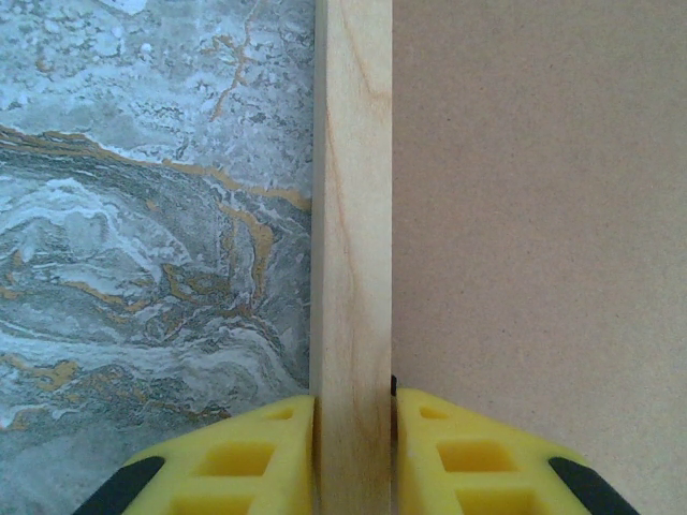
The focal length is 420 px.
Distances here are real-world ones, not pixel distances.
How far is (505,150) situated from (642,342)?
0.070 meters

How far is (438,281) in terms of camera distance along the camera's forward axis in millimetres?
108

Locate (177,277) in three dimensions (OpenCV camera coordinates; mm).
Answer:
(-38, 4, 93)

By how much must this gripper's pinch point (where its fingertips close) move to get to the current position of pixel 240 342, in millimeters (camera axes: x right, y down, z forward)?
(-26, -16, 3)

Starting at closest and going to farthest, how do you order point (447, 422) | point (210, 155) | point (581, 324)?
point (447, 422)
point (210, 155)
point (581, 324)

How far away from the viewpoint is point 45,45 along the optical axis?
3.47 inches

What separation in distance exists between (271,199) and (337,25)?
40 mm

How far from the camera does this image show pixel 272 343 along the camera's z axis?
98mm

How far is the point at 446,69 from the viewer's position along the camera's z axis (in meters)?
0.111

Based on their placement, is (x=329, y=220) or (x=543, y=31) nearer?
(x=329, y=220)

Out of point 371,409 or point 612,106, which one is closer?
point 371,409

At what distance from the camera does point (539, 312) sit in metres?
0.114

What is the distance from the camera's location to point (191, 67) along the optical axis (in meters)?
0.096

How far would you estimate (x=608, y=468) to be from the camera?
0.117 m

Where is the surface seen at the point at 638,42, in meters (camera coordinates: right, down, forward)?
(0.087, -0.065, 0.126)

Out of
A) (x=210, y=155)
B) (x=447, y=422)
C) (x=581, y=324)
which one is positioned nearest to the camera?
(x=447, y=422)

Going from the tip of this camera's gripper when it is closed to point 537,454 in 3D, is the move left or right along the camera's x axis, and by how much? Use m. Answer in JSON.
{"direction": "right", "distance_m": 0.027}

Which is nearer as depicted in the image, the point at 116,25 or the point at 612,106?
the point at 116,25

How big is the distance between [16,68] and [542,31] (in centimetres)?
13.0

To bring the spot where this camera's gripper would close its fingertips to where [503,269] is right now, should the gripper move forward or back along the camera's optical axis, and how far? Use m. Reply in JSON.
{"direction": "forward", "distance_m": 0.020}

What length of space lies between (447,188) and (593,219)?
0.150ft

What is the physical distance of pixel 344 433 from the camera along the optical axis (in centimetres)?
8.4

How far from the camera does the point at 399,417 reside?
77mm

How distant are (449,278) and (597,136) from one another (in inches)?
2.46

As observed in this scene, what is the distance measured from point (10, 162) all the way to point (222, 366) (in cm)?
6.1

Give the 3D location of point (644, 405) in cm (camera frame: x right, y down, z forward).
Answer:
(8.6, 4.3, 12.1)

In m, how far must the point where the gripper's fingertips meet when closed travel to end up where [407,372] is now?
0.019
